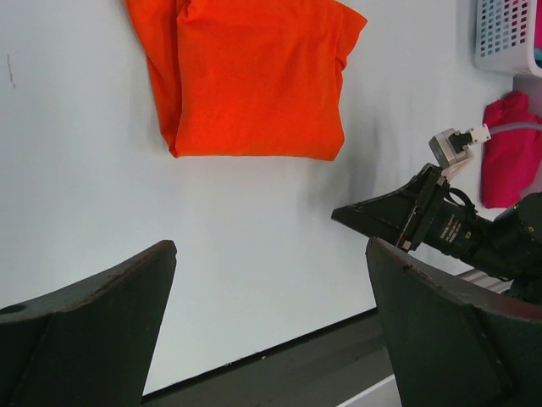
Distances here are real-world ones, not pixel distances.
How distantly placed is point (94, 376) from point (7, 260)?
251mm

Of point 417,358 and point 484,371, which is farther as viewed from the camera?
point 417,358

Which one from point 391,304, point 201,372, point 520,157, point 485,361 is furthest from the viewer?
point 520,157

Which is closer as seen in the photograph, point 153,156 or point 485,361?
point 485,361

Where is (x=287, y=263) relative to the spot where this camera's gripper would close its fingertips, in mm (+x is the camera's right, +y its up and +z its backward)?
(19, -54, -269)

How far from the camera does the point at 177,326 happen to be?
0.348 m

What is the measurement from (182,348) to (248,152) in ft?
0.722

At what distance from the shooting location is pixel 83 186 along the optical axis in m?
0.290

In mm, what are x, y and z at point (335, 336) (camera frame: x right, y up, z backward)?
(89, -187, -476)

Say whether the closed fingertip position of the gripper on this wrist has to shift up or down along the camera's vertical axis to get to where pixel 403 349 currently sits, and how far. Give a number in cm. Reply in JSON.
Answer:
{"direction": "down", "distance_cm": 3.0}

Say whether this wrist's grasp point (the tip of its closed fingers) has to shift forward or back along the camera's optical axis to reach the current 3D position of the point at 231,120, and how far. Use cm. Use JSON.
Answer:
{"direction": "forward", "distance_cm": 16.0}

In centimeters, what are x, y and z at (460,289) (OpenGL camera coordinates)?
(4.9, -2.2, -8.7)

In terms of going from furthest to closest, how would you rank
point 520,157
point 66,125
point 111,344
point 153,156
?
point 520,157, point 153,156, point 66,125, point 111,344

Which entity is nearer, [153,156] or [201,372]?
[153,156]

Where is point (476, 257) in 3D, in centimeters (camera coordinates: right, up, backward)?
(22.4, -5.6, -36.2)

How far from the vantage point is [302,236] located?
1.406 ft

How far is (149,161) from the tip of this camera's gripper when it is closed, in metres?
0.215

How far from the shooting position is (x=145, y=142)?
314 millimetres

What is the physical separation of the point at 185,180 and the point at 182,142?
0.053 m

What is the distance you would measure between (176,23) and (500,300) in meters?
0.313

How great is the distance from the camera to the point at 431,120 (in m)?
0.555

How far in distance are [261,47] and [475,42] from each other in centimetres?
48.8

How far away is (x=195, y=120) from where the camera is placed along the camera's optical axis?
293 millimetres

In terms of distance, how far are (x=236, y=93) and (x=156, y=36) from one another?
0.087 meters

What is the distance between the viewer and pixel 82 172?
0.289 metres

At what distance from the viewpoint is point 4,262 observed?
0.870ft

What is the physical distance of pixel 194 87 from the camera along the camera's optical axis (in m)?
0.291
